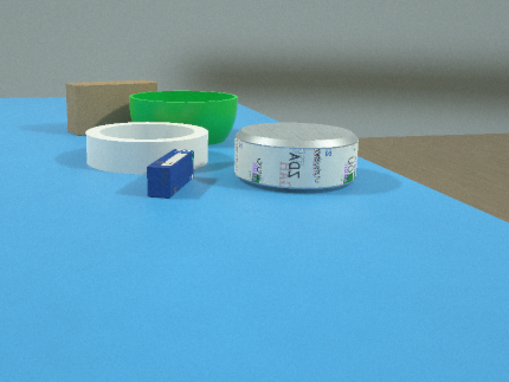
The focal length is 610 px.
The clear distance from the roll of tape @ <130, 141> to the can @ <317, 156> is 3.4 cm.
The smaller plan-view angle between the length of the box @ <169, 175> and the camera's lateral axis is 81°.
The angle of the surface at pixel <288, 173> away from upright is 0°.
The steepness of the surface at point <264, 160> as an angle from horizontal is 90°.
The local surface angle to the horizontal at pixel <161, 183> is 90°.
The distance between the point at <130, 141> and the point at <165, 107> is 10.0 cm.
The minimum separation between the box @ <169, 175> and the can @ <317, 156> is 2.9 cm.
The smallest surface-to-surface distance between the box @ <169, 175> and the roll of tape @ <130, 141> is 1.2 cm.
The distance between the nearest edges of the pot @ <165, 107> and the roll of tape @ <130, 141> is 0.5 cm.
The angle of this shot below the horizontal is 15°.
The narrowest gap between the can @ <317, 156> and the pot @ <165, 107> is 8.7 cm.
